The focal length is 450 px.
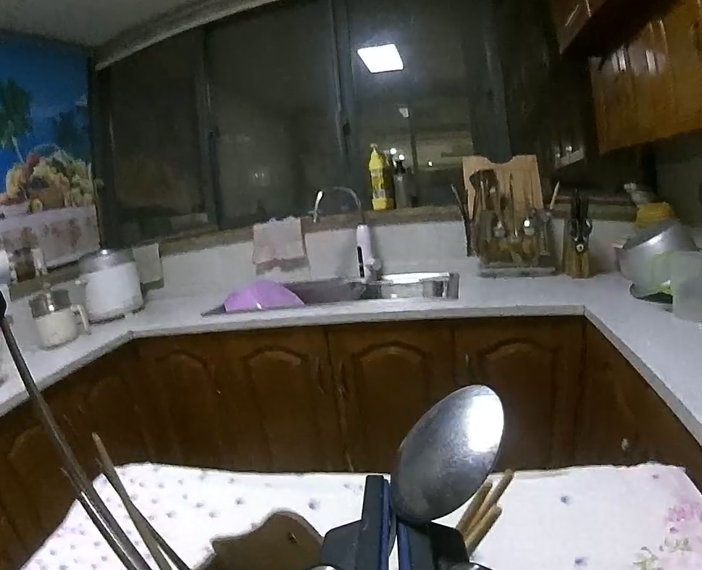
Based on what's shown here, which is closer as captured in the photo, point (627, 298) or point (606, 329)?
point (606, 329)

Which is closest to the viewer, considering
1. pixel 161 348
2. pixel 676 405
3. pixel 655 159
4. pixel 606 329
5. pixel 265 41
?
pixel 676 405

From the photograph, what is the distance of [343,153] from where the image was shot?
1.855 metres

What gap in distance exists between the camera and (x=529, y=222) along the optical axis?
1.394 meters

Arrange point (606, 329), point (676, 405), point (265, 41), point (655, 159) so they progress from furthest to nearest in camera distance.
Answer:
point (265, 41)
point (655, 159)
point (606, 329)
point (676, 405)

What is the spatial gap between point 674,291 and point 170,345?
1459 mm

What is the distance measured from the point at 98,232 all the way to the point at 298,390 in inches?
61.91

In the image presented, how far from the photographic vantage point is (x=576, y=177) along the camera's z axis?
1617mm

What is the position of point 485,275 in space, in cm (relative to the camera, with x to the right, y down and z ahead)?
(47.0, -4.2, 153.3)

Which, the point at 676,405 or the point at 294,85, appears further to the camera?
the point at 294,85

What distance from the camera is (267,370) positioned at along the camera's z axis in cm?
130.3

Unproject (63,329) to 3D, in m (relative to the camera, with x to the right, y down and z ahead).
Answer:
(-1.006, 0.102, 1.323)

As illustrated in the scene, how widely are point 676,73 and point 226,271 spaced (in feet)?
5.826

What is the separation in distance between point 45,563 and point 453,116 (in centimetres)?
187.6

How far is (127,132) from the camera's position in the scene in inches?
81.96

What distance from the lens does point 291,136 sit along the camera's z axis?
1.906 m

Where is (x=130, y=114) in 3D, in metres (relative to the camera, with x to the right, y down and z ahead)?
(-1.172, -0.958, 2.063)

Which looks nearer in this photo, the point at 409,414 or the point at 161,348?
the point at 409,414

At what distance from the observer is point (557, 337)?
1.091 meters

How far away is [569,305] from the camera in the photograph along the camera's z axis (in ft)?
3.488

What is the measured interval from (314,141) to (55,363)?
1.338 m

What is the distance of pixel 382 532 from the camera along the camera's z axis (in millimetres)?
87

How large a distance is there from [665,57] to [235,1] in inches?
71.09
